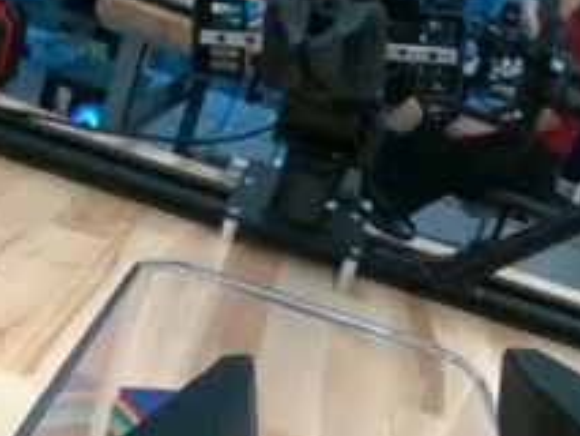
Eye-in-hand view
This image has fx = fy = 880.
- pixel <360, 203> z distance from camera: 81 centimeters
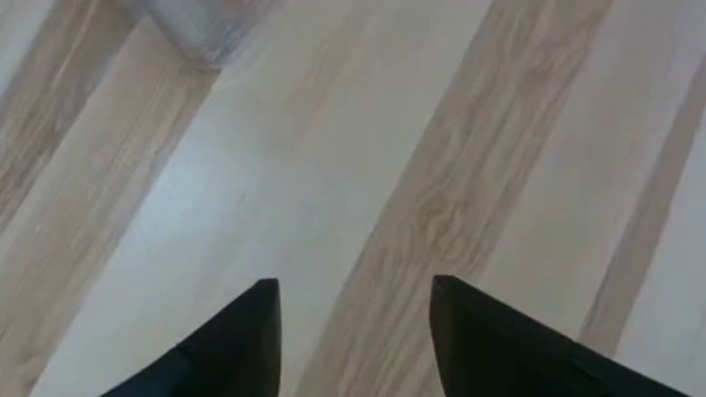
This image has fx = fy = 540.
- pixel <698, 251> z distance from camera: 23 centimeters
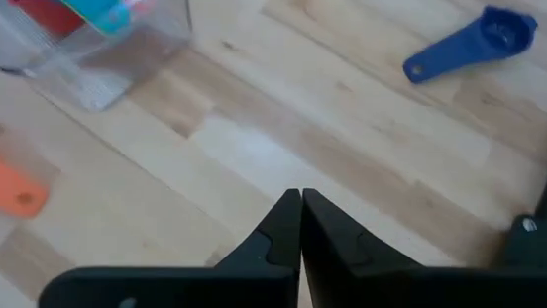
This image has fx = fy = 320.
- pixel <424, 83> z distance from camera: 32 centimeters
